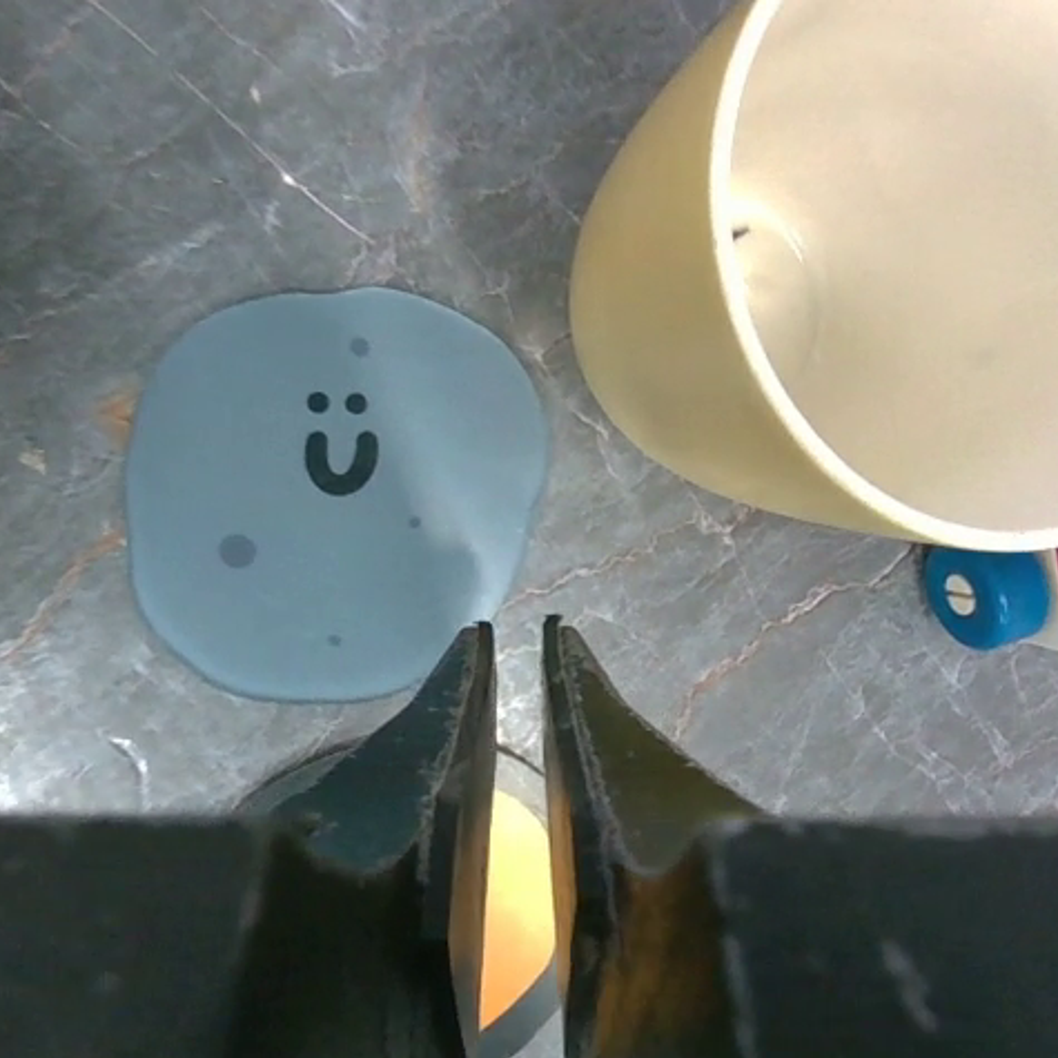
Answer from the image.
Prompt: Moving sideways at a steady speed, the yellow mug at [949, 228] would exit the picture quickest by heading which way, left or right?
Response: right

Prompt: To put the yellow mug at [949, 228] at the image centre by turning the camera, should the camera turn left or right?
Response: right

